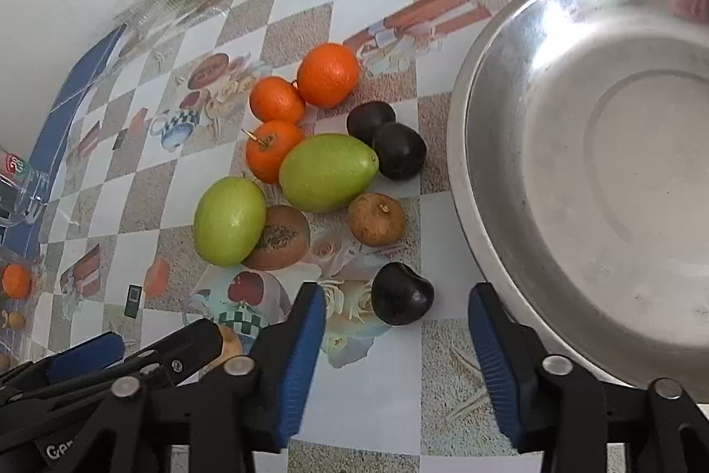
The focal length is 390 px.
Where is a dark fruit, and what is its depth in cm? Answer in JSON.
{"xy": [400, 293], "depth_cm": 15.2}
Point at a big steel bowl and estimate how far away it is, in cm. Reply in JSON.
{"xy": [660, 162], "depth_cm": 15.2}
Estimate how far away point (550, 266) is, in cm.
14.9
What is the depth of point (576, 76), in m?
0.18
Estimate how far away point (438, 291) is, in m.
0.17
